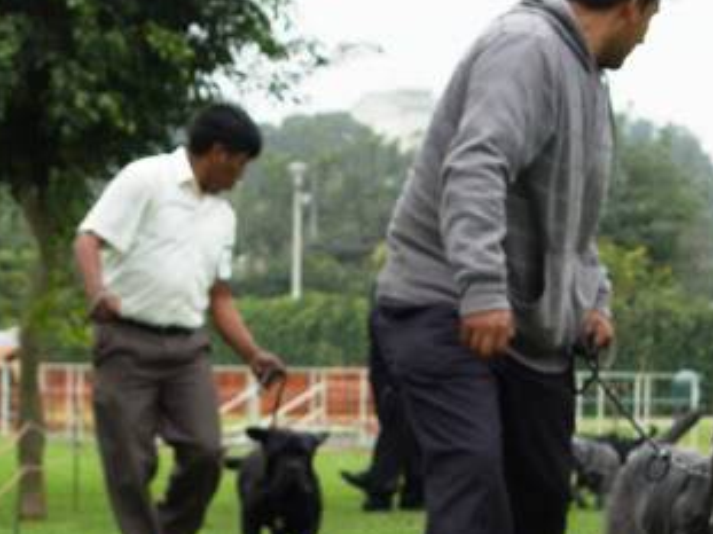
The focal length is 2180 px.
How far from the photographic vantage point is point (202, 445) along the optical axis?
10473 mm

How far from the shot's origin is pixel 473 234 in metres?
5.92

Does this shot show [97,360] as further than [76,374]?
No

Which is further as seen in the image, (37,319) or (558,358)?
(37,319)

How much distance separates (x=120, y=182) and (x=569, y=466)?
419cm

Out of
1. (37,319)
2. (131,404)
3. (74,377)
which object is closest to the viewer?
(131,404)

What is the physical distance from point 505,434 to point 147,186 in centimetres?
417

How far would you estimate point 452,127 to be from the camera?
246 inches

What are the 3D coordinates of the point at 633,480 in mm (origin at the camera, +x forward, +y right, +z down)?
(7296, 936, 720)

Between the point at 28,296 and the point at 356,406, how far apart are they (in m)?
16.4

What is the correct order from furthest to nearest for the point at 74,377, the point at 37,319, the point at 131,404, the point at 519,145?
the point at 74,377
the point at 37,319
the point at 131,404
the point at 519,145

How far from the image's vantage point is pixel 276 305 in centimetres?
5004

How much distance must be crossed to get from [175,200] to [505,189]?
14.8 ft

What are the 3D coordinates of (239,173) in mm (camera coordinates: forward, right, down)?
(10449, -556, -447)

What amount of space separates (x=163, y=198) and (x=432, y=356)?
4.33 metres

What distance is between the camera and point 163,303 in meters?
10.3

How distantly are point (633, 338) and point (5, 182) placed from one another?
2681cm

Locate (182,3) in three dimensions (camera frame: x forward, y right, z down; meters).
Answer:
(16.18, -1.28, -1.94)

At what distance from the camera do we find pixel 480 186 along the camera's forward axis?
19.5 ft

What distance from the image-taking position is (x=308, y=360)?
48.7 metres

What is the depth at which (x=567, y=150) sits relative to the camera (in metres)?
6.28

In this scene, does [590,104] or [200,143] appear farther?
[200,143]

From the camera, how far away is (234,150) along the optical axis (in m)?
10.2
